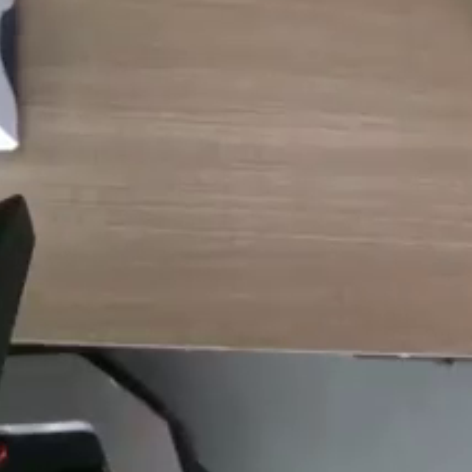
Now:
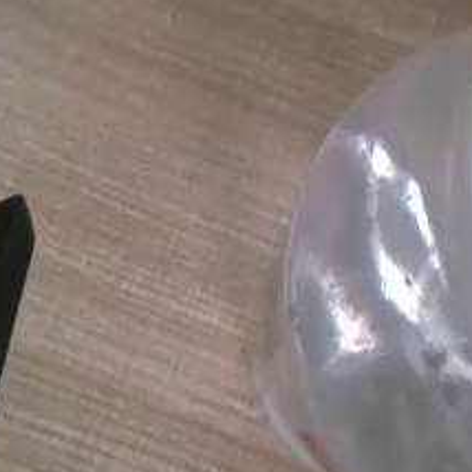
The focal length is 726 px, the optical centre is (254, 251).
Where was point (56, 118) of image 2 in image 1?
[386, 34]
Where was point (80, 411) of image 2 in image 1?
[463, 173]
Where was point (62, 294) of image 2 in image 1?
[430, 122]
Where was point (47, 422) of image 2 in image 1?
[450, 184]
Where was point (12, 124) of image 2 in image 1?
[365, 46]
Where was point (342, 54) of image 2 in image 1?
out of view
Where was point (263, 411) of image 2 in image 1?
out of view
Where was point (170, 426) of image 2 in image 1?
out of view
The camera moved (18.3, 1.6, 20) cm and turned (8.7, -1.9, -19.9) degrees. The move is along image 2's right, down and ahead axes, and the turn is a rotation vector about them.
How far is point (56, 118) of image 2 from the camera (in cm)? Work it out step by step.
In image 1: (386, 34)
Lens distortion: small
Without the rotation = (386, 34) rotated by (-8.7, 1.9, 19.9) degrees = (453, 206)
Shift in x = 453 - 56 = 397 px
Pixels from centre = 453 - 254 = 199 px
Depth = (focal length * move right - pixels from centre * move ahead) / shift = (726 * 18.3 - 199 * 20) / 397 = (13285.8 - 3980) / 397 = 9305.8 / 397 = 23.4 cm
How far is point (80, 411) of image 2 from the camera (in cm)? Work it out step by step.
In image 1: (463, 173)
Lens distortion: small
Without the rotation = (463, 173) rotated by (-8.7, 1.9, 19.9) degrees = (485, 362)
Shift in x = 485 - 80 = 405 px
Pixels from centre = 485 - 254 = 231 px
Depth = (focal length * move right - pixels from centre * move ahead) / shift = (726 * 18.3 - 231 * 20) / 405 = (13285.8 - 4620) / 405 = 8665.8 / 405 = 21.4 cm
